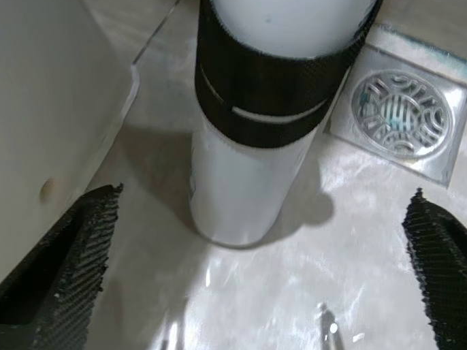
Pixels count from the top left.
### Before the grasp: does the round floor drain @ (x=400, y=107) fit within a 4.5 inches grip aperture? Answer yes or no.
yes

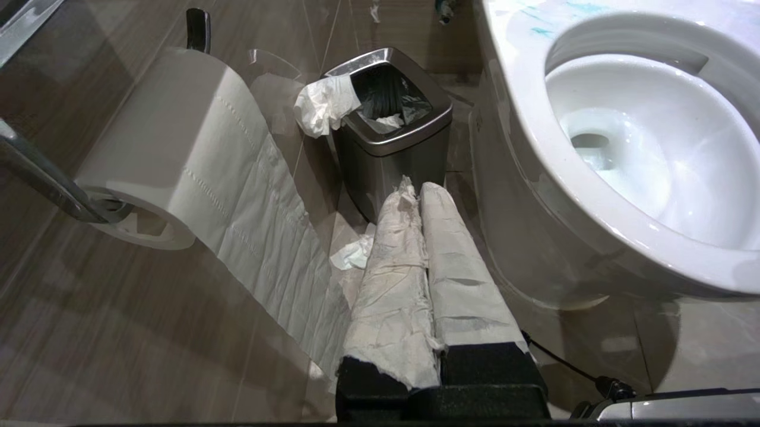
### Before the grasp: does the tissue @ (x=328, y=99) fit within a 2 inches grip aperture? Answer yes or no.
no

